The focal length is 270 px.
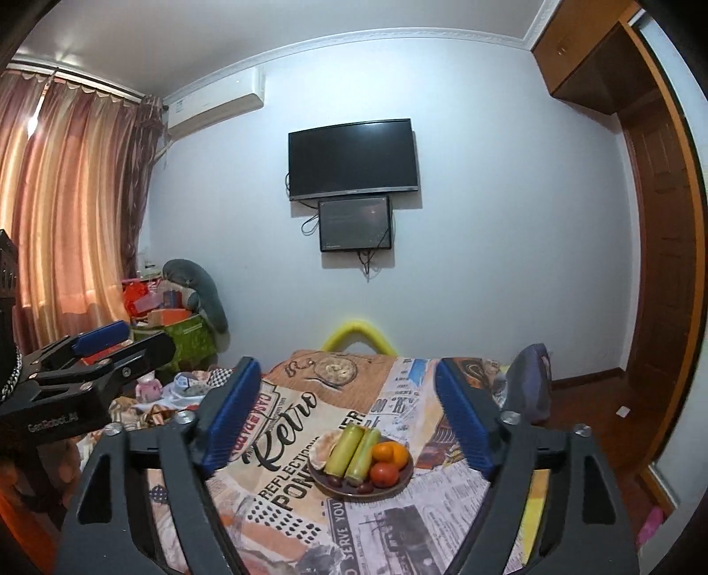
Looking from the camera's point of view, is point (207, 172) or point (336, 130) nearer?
point (336, 130)

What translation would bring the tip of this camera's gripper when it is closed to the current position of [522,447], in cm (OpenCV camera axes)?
(5.0, 0.8, -7.2)

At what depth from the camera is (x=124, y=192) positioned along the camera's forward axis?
1.426 metres

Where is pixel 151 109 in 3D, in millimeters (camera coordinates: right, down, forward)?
(-1566, -1484, 1413)

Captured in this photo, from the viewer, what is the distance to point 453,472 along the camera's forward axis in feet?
1.270

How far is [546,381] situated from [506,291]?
1.919 feet

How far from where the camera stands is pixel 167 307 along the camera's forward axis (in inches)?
56.31

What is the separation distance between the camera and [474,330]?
4.775 feet

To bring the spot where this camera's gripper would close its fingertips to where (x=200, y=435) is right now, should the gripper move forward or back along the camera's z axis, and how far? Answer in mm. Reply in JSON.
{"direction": "back", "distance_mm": 62}

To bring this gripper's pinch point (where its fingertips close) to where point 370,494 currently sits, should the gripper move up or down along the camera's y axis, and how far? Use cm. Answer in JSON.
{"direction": "down", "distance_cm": 28.1}

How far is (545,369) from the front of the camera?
1.189 metres

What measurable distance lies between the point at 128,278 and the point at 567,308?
10.115 ft

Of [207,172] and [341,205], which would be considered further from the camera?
[207,172]

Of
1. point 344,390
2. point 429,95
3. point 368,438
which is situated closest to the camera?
point 368,438

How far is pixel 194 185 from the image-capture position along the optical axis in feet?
5.451

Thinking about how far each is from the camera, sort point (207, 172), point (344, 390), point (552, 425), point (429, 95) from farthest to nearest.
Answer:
point (207, 172), point (429, 95), point (552, 425), point (344, 390)

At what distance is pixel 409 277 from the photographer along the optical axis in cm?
148.6

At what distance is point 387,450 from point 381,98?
1727 millimetres

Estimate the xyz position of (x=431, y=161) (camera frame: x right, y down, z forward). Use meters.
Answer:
(0.481, -0.741, 1.359)

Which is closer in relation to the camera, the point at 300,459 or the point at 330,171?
the point at 300,459

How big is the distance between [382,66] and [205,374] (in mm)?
2038

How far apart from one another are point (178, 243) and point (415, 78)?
199.1 centimetres

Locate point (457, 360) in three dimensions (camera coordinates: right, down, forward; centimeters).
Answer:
(34.8, 21.0, 78.4)

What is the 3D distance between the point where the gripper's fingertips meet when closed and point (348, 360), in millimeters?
745

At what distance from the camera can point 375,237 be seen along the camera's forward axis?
1.413 metres

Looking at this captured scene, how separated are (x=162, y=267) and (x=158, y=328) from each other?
678 millimetres

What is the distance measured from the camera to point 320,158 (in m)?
1.407
